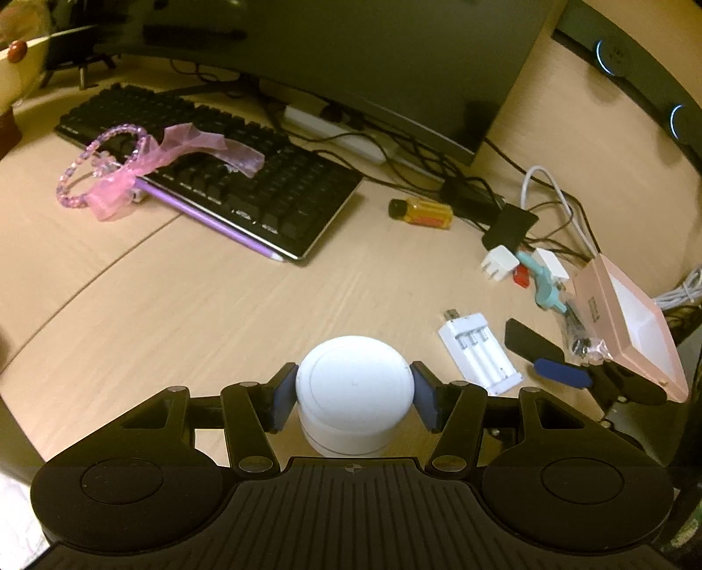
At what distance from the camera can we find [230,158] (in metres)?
0.28

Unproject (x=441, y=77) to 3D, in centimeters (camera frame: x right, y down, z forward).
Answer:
(9.4, -22.4, 28.2)

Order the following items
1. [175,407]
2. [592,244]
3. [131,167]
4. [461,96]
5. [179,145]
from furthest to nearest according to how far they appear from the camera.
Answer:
[592,244]
[461,96]
[179,145]
[131,167]
[175,407]

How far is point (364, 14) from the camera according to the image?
0.26m

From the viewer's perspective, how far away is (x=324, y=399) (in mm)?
119

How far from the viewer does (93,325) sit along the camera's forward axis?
0.593 feet

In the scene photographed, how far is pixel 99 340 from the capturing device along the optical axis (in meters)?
0.18

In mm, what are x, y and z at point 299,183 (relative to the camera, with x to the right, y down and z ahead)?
(-50, -101, 294)

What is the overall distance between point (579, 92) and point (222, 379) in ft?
1.79

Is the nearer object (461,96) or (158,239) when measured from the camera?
(158,239)

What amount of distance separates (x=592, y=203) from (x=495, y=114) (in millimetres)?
267

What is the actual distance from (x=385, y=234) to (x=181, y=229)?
20.9 centimetres

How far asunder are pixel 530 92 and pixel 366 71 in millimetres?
250

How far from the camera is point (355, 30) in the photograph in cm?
27.3

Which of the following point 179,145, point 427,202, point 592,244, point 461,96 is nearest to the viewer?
point 179,145

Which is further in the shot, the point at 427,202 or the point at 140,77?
the point at 140,77

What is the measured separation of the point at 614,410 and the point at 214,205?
35.3cm

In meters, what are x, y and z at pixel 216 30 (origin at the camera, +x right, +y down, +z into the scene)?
(-0.180, -0.343, 0.302)

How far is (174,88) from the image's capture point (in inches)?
16.68

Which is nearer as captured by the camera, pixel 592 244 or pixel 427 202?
pixel 427 202

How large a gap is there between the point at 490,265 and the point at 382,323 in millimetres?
172

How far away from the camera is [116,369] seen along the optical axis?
170 mm

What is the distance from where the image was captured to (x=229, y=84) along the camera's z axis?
1.391 feet
